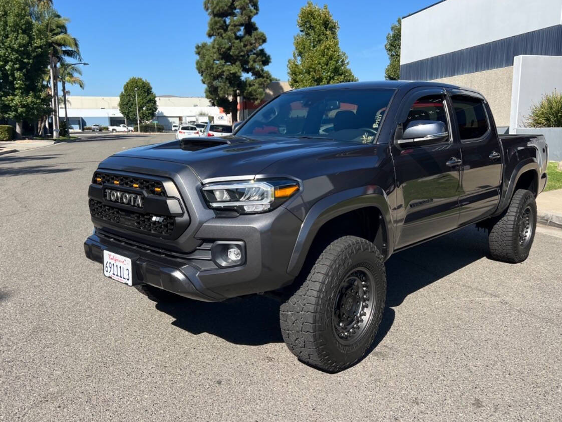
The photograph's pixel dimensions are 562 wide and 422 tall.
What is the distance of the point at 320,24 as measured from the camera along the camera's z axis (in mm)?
31247

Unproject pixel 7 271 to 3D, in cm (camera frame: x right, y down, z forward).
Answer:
(-283, 63, 518)

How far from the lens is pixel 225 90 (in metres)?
44.6

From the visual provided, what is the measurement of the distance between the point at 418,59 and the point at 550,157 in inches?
629

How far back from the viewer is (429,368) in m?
3.19

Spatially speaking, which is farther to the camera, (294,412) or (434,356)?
(434,356)

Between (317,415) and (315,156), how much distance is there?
1518 mm

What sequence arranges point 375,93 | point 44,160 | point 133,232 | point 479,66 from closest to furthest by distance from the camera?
point 133,232 → point 375,93 → point 44,160 → point 479,66

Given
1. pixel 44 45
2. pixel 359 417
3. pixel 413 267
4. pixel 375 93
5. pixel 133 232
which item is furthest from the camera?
pixel 44 45

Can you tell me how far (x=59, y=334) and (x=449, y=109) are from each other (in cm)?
373

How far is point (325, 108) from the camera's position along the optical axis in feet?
13.7

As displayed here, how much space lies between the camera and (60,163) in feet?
60.4

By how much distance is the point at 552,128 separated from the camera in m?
15.2

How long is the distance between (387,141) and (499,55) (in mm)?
22689

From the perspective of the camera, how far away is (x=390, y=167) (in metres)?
3.49

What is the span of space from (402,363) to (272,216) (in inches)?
55.2

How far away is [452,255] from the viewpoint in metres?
5.83

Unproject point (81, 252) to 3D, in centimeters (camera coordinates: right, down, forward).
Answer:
(-235, 49, 590)

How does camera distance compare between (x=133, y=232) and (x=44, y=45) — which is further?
(x=44, y=45)

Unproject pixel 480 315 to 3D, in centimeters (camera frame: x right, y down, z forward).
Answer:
(164, 86, 403)

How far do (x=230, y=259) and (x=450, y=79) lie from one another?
2669 cm

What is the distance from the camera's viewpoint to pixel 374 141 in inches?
141

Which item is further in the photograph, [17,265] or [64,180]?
[64,180]
